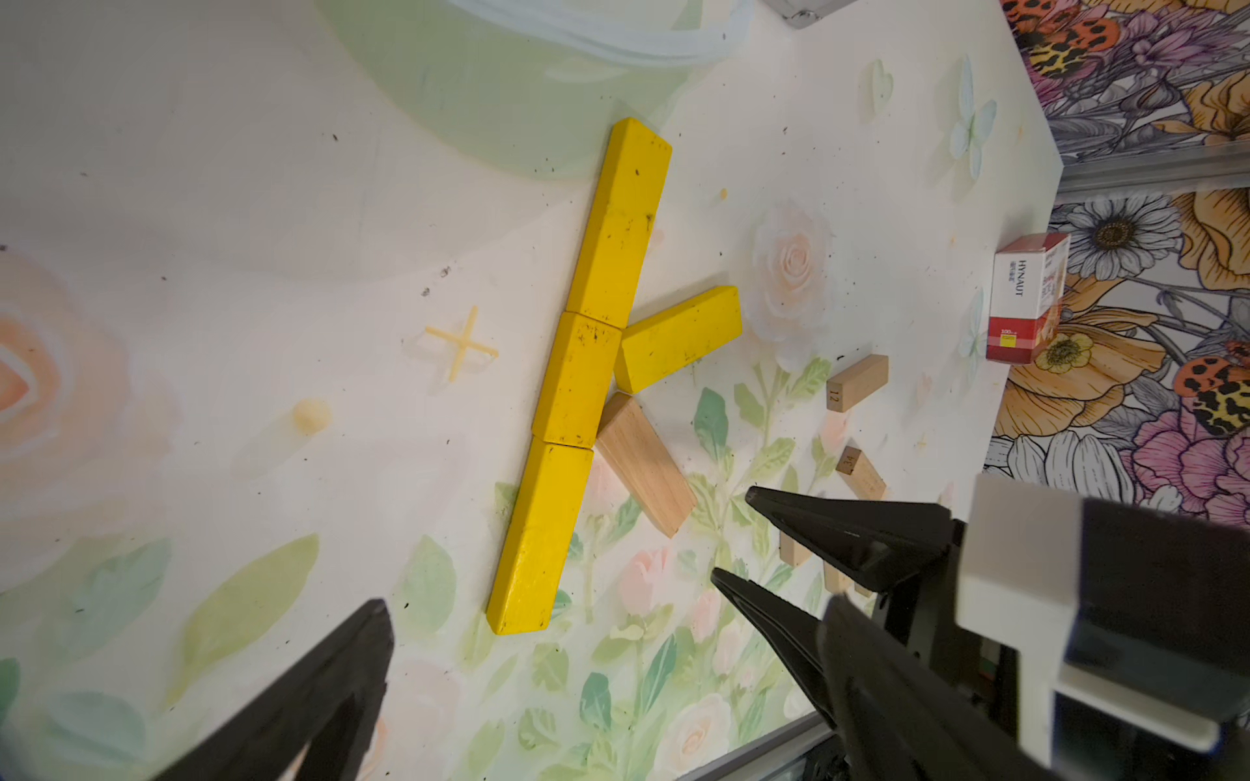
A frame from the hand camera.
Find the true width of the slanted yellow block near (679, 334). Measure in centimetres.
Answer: My estimate is 3.3 cm.
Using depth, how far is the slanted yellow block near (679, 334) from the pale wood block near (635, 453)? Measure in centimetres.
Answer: Estimated: 6.7 cm.
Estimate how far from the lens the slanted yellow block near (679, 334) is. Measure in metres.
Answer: It's 0.246 m away.
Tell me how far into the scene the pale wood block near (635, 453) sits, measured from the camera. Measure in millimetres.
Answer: Depth: 242 mm.
